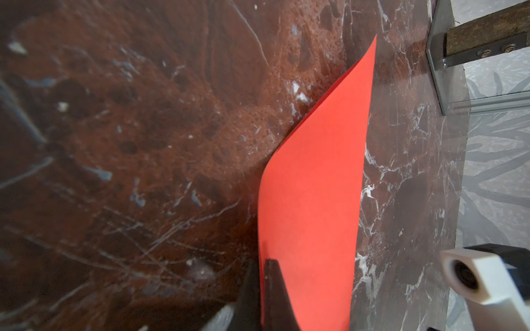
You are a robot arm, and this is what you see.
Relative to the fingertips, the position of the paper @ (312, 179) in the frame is higher.
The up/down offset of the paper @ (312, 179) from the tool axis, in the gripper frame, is 0.028 m up.
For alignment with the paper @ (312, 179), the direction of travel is right.
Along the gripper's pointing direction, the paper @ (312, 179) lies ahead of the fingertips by 0.037 m.
